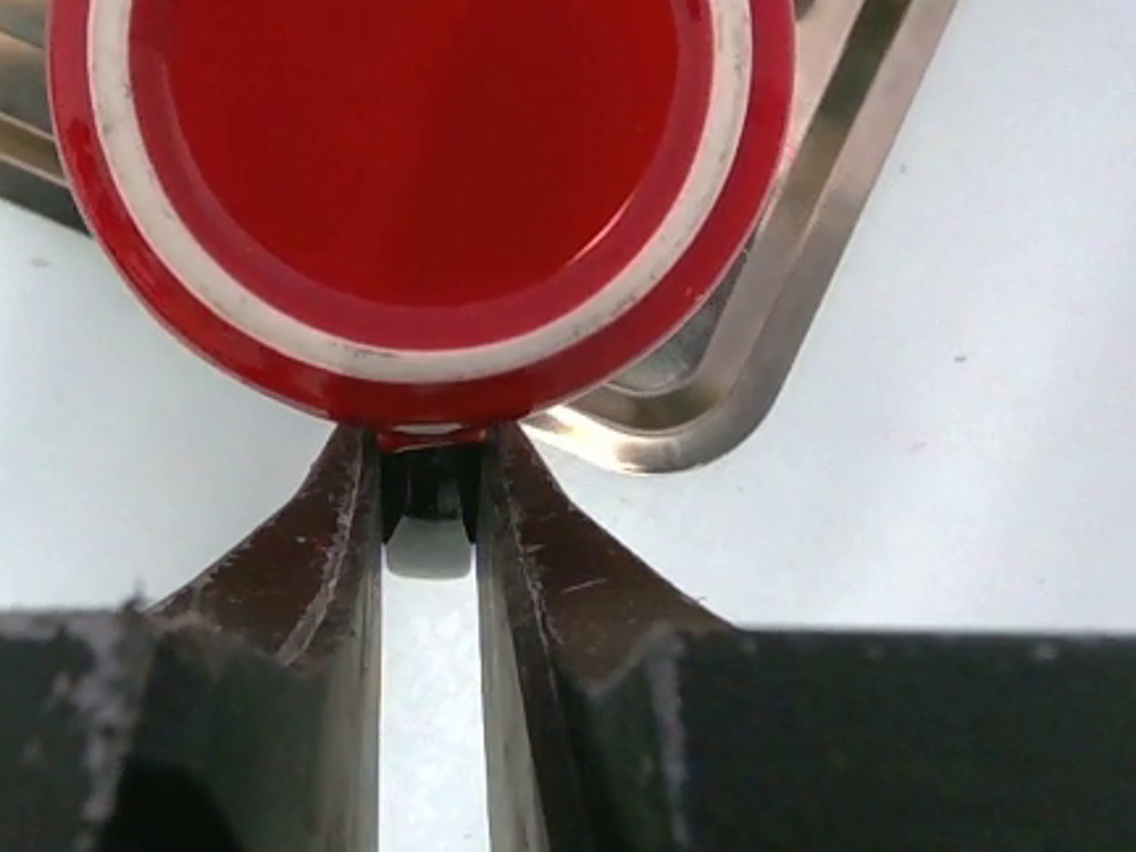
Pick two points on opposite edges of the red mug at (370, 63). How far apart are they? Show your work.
Physical size ≈ 7.8 cm
Endpoints: (48, 63), (790, 63)
Size in pixels = 790 - 48 = 742 px
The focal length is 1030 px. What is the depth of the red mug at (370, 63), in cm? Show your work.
Depth = focal length × physical size / size in pixels = 1030 × 7.8 / 742 = 10.8 cm
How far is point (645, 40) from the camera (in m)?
0.109
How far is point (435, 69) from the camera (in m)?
0.109
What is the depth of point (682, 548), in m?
0.285
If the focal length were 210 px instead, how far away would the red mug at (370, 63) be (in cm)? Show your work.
Depth = focal length × physical size / size in pixels = 210 × 7.8 / 742 = 2.2 cm
